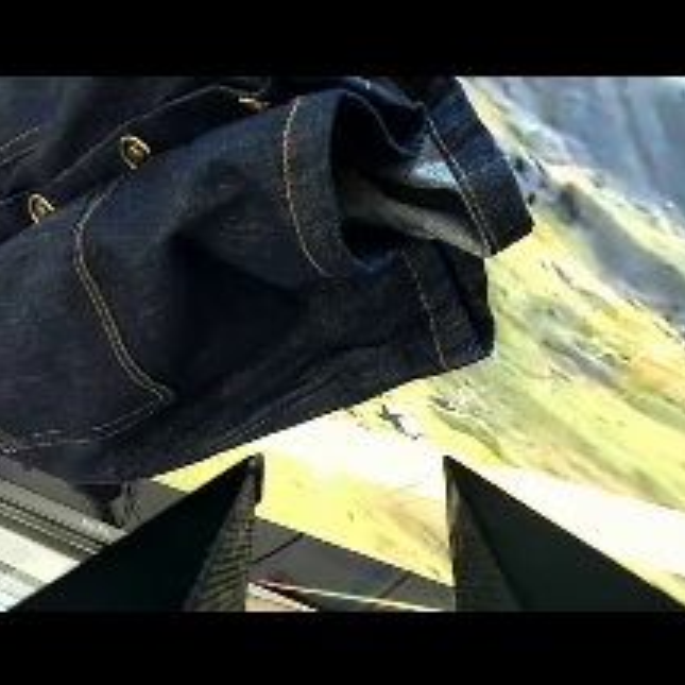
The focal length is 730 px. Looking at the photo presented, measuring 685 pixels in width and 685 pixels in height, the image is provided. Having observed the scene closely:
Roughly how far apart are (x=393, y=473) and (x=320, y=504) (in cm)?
4.6

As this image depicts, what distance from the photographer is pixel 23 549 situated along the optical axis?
1.557 ft

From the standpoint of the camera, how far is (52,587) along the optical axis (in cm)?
10.5

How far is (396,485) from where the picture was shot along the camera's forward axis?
1.153 ft

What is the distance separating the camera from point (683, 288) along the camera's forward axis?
289mm

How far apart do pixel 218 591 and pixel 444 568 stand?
230 mm

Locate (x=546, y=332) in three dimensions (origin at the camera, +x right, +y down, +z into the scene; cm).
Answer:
(8.5, -0.4, 31.3)

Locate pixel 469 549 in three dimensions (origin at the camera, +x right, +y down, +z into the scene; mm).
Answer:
(27, 44, 153)

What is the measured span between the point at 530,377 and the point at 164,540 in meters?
0.23

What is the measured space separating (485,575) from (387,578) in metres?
0.23

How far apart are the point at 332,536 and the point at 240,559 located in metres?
0.23

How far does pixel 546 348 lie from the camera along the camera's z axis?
0.31 meters

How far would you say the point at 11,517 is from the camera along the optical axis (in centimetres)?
47.4

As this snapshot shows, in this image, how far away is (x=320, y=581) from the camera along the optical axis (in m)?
0.37

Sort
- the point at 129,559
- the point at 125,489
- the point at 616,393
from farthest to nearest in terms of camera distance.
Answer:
1. the point at 125,489
2. the point at 616,393
3. the point at 129,559

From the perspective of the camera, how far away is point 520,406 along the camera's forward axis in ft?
1.05

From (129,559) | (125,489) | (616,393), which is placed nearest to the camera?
(129,559)

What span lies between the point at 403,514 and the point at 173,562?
24.9 cm

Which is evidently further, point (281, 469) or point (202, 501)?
point (281, 469)

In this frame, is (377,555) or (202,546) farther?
(377,555)

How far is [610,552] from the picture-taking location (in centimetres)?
31.2

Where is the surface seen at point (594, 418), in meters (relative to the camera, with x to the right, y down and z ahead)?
(0.104, 0.032, 0.308)
